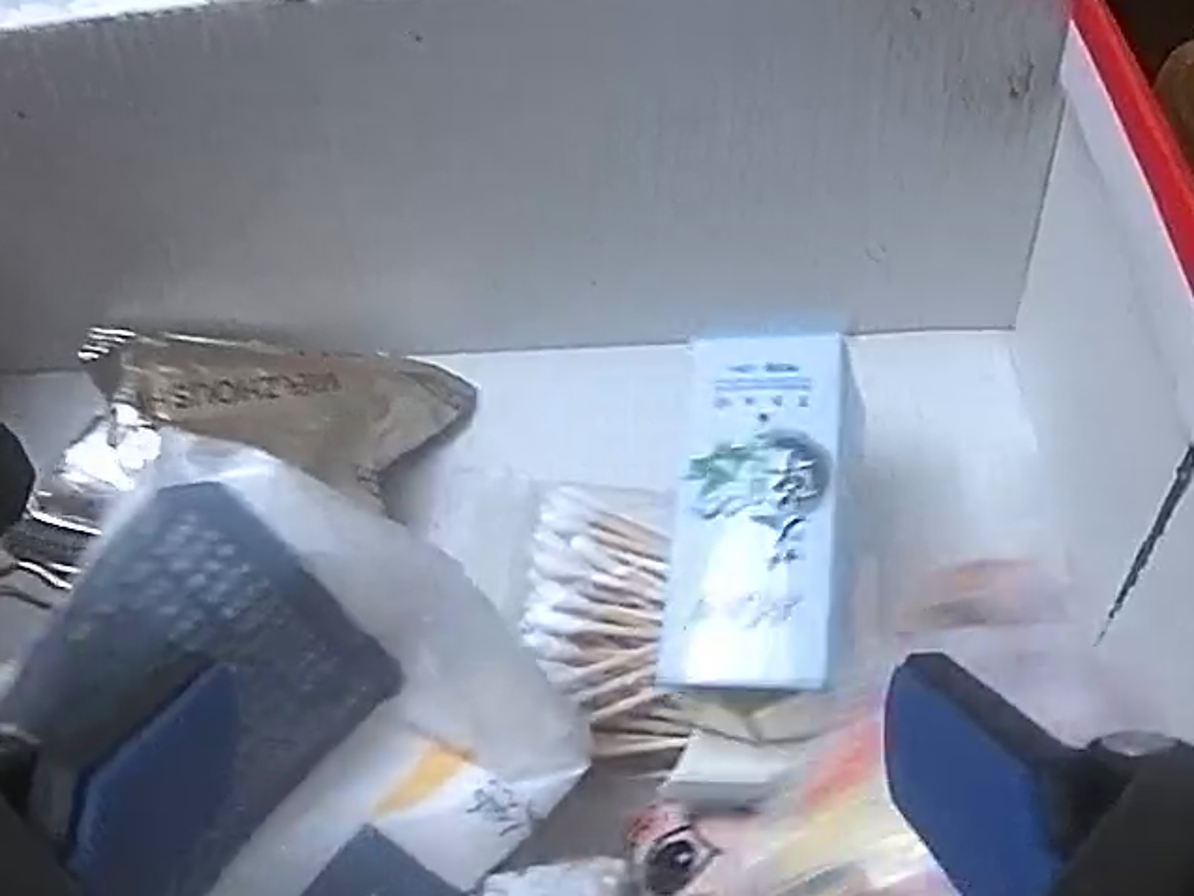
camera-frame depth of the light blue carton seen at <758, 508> approx. 25.0 centimetres
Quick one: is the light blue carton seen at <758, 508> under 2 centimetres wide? no
